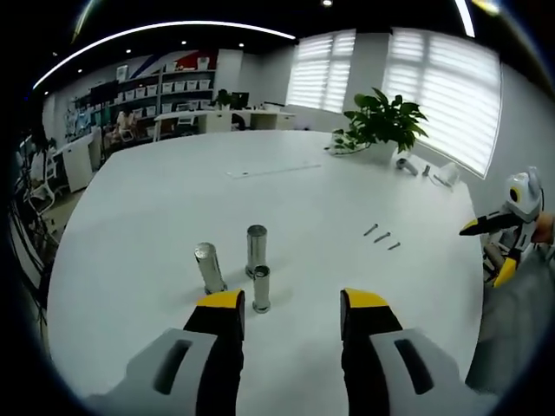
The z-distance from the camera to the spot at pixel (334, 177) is 0.500 meters.
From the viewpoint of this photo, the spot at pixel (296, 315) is 0.165 meters away.
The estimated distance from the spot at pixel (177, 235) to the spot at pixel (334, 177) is 0.417 meters.
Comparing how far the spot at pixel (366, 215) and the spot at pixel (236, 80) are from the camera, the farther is the spot at pixel (236, 80).
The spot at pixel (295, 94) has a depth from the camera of 3.407 meters.
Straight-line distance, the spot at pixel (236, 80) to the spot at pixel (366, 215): 5.341 meters.
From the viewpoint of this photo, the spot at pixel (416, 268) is 0.234 meters away.
